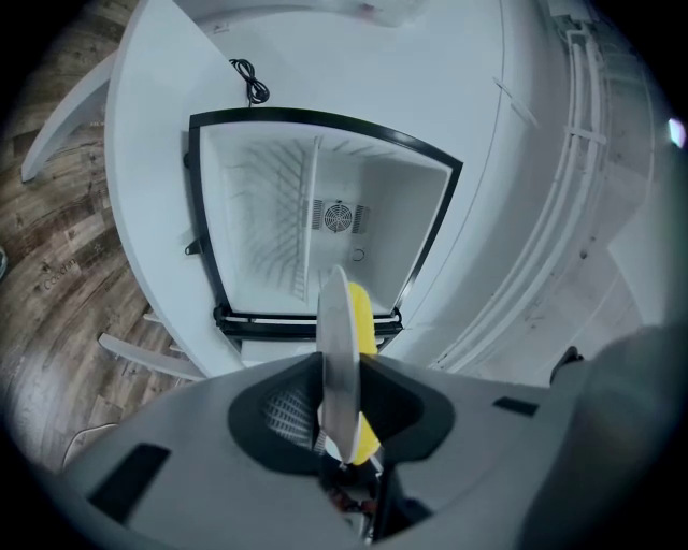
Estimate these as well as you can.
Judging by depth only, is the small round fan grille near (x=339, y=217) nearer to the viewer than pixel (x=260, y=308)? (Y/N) N.
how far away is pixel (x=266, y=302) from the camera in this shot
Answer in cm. 37.5cm.
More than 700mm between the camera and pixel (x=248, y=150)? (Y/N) N.
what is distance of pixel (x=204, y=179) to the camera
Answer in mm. 180mm.
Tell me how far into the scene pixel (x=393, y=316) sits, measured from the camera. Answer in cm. 43.1cm.
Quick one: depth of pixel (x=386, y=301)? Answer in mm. 438mm.
